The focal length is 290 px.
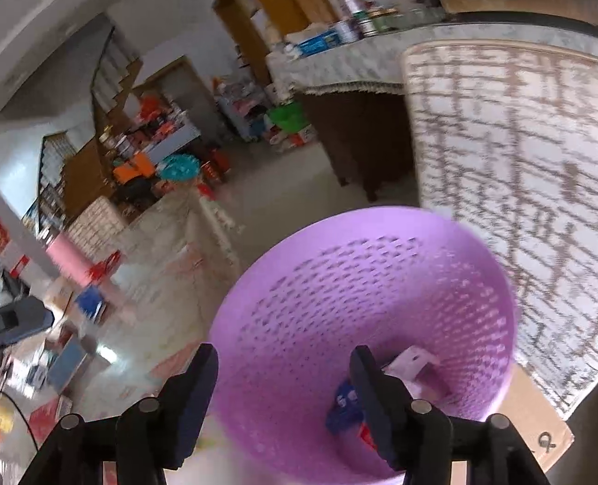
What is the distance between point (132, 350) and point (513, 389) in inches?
19.05

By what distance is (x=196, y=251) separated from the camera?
1.253 ft

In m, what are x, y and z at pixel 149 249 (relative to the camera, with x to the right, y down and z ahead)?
(-0.281, 0.007, 0.483)

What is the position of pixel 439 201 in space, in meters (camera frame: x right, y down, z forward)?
(0.225, -0.071, 0.413)

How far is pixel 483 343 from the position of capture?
17.9 centimetres

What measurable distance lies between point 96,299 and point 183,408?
1.446 feet

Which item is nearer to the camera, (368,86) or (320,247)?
(320,247)

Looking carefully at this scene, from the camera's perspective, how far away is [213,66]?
402.0 centimetres

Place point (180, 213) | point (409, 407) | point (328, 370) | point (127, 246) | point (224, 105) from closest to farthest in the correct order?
point (409, 407) → point (328, 370) → point (180, 213) → point (127, 246) → point (224, 105)

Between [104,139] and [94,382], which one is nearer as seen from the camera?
[94,382]

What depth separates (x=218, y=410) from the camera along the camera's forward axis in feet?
0.47

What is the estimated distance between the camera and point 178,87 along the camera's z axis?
405.3cm

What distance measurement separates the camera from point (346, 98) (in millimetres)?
1266

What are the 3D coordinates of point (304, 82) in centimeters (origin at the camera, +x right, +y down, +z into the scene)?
(3.7, -83.0, 130.1)

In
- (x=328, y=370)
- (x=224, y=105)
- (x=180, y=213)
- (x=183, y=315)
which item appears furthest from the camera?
(x=224, y=105)

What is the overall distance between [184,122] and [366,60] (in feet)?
8.37

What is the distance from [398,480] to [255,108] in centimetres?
421.3

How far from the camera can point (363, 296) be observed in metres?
0.30

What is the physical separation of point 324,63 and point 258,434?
1.25 metres

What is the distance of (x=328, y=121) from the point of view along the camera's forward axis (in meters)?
1.42

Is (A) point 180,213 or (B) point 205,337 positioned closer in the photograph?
(B) point 205,337

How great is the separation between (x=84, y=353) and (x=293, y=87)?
1563 millimetres

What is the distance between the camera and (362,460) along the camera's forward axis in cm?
24.2
